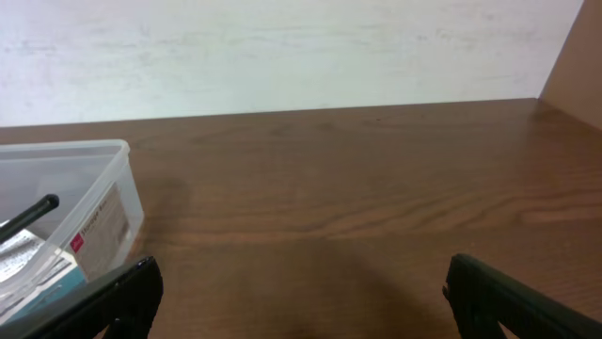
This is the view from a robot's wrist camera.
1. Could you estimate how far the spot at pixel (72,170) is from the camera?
~0.322 m
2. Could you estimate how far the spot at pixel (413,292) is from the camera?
~0.271 m
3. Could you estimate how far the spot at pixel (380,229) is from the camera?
~0.336 m
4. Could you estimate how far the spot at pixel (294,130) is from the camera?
~0.540 m
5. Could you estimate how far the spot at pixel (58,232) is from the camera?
~0.215 m
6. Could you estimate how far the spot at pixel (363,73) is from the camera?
~0.573 m
